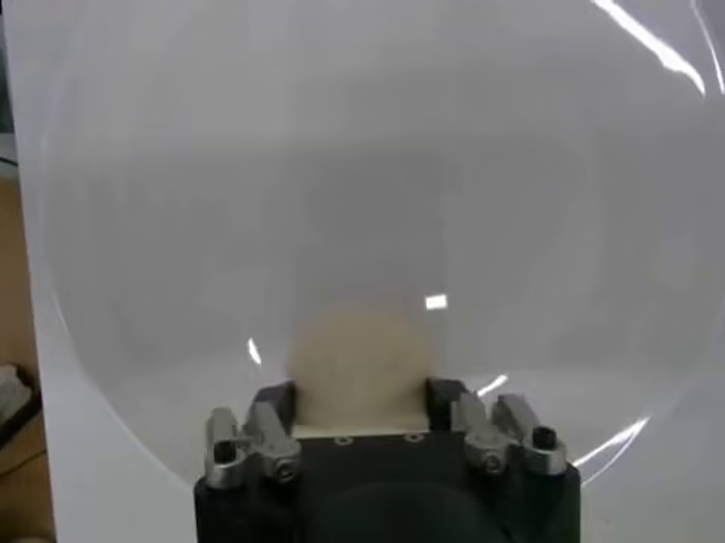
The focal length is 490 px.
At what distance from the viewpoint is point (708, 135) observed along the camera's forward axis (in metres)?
0.241

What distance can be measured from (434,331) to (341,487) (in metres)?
0.118

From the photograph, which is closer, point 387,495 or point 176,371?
point 387,495

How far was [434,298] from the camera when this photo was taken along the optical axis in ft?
0.798

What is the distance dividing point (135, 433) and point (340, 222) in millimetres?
146

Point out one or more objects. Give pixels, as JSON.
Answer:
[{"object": "bun", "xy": [359, 366]}]

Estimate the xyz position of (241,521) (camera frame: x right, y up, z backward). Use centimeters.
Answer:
(-3.3, -6.8, -12.8)

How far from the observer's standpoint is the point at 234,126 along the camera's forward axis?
0.228 metres

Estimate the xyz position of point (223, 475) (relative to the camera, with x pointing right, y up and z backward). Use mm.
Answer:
(-41, -60, -138)

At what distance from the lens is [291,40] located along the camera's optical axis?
8.87 inches

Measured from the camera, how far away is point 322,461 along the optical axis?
0.498 feet

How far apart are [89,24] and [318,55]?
0.111 meters

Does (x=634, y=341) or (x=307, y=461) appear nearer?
(x=307, y=461)

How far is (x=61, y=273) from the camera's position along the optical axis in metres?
0.227

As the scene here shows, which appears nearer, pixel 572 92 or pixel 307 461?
pixel 307 461

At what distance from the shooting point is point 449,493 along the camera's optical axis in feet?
0.447

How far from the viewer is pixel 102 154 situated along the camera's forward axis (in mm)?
222

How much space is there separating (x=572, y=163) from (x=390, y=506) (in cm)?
18.8
